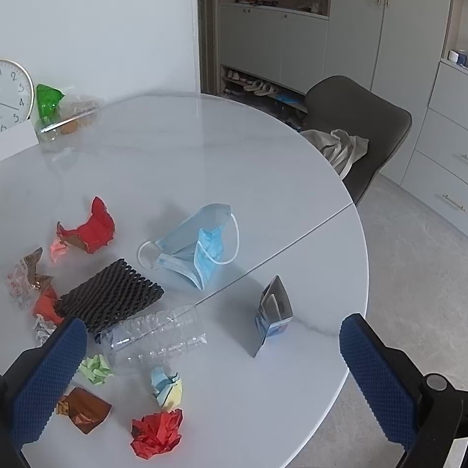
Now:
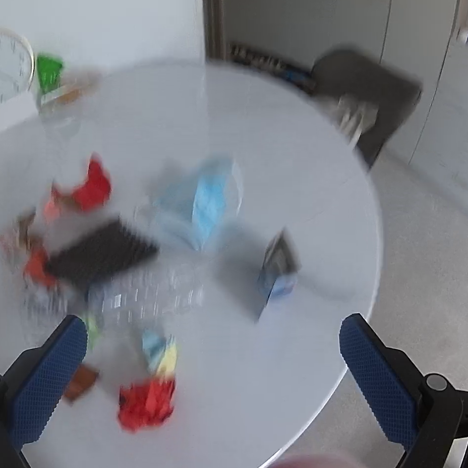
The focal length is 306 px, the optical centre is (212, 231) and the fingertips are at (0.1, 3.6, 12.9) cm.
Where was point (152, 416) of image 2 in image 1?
[163, 445]
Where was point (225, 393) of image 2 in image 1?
[227, 423]
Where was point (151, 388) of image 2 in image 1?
[162, 420]
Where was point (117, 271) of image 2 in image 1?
[125, 311]
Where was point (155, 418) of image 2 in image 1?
[165, 446]
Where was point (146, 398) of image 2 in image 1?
[157, 429]
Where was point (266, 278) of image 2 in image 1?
[263, 316]
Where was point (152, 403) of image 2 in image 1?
[162, 433]
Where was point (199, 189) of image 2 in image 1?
[201, 232]
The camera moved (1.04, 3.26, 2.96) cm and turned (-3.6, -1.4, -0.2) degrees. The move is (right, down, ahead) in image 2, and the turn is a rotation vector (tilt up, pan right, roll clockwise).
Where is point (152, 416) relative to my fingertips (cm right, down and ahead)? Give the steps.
In image 1: (163, 445)
Lens distortion: too large to triangulate
Depth: about 24.6 cm
Right of the camera: about -5.6 cm
Down from the camera: about 17.4 cm
Offset = (right, down, depth) - fingertips = (-5.6, 17.4, 24.6) - (0.1, 3.6, 12.9) = (-5.7, 13.8, 11.7) cm
Between the fingers? no
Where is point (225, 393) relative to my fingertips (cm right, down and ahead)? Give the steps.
In image 1: (227, 423)
Lens distortion: too large to triangulate
Depth: about 28.6 cm
Right of the camera: about 1.3 cm
Down from the camera: about 16.8 cm
Offset = (right, down, depth) - fingertips = (1.3, 16.8, 28.6) - (0.1, 3.6, 12.9) = (1.2, 13.2, 15.7) cm
Between the fingers? no
